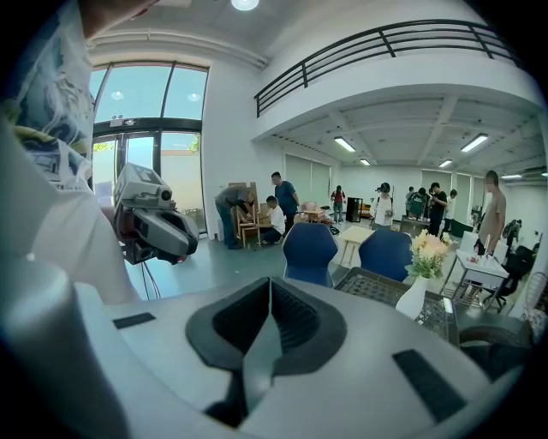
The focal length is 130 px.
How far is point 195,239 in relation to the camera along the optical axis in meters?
0.148

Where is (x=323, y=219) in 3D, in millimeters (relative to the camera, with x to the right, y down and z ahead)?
(1692, 101, 4258)

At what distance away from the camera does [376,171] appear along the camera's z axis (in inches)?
176.60

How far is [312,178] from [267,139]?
7.901 ft

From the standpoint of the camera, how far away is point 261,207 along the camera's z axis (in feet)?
10.843

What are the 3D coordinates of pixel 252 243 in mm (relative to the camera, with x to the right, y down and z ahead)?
(-455, 569, 2672)

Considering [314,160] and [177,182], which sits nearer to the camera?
[177,182]

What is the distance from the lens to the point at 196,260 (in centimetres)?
199.1

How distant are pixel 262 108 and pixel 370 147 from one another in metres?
3.633

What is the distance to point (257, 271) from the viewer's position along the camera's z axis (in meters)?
1.788

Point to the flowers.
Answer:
(430,249)

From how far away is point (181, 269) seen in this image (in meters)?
1.691

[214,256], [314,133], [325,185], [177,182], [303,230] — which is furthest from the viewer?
[325,185]

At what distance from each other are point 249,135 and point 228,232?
2468 millimetres

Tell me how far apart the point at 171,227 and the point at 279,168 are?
12.691 feet

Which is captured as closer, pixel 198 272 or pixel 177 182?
pixel 198 272

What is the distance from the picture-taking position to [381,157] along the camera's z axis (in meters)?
4.034

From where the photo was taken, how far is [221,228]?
2.830 meters
